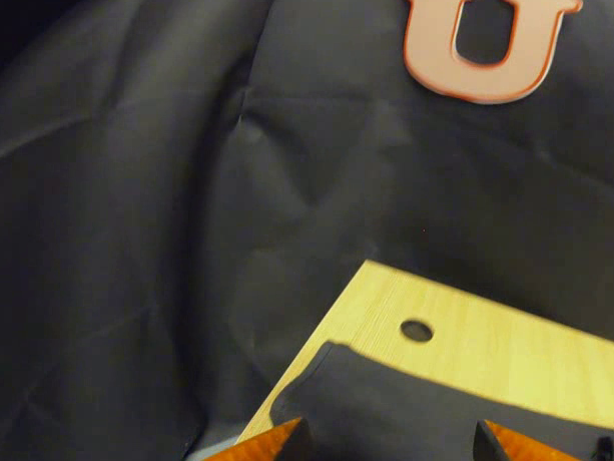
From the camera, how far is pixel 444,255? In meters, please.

0.589m

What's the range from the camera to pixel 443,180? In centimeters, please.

53.3cm

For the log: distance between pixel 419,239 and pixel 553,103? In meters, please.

0.390m

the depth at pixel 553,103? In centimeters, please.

36.2cm

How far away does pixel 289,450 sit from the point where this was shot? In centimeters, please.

10.7cm

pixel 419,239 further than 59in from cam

no

